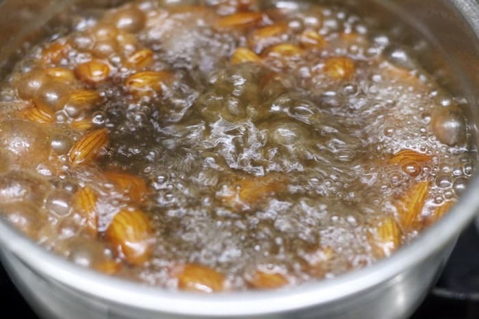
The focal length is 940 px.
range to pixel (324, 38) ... 16 inches.
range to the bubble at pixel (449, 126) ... 14 inches.
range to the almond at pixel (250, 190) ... 13 inches.
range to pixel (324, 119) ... 15 inches.
